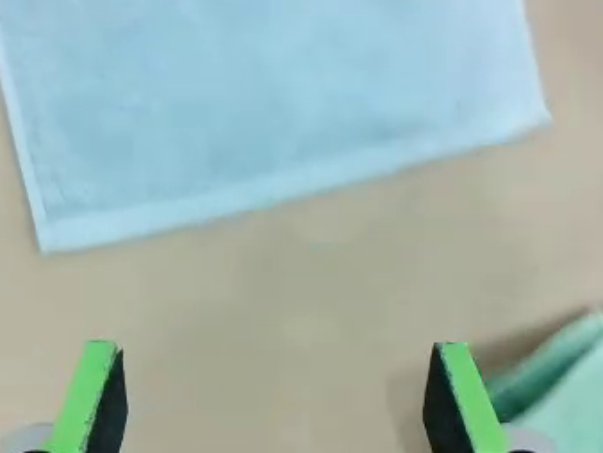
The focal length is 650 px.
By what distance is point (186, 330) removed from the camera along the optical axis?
1.262ft

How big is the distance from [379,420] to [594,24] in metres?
0.332

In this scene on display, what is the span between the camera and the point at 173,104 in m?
0.353

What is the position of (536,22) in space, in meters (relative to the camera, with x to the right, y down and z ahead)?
(0.167, -0.141, 0.420)

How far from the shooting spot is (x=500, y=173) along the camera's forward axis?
43.4 centimetres

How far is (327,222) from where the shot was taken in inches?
15.71

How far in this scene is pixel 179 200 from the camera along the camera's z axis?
0.366m

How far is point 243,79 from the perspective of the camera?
36.3cm

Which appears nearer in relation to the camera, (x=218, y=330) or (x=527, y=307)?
(x=218, y=330)

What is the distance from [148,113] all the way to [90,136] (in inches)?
1.40

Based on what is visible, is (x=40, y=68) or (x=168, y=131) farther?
(x=168, y=131)

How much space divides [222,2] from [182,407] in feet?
0.814

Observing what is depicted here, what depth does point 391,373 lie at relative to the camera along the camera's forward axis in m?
0.439

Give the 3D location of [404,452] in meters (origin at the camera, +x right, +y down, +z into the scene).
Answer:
(0.078, 0.168, 0.459)

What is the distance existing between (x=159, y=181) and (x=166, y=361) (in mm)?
111

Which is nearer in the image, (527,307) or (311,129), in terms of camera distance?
(311,129)

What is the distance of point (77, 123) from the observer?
339mm

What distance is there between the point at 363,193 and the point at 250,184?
7.3 cm

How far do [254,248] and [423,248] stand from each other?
0.116 meters

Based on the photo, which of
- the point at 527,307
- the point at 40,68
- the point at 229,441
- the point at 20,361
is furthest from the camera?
the point at 527,307

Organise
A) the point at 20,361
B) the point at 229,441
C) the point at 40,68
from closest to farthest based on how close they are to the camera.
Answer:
1. the point at 40,68
2. the point at 20,361
3. the point at 229,441

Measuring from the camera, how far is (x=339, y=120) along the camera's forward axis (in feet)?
1.268

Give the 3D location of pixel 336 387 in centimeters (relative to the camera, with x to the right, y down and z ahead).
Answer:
(2.4, 10.9, 42.7)
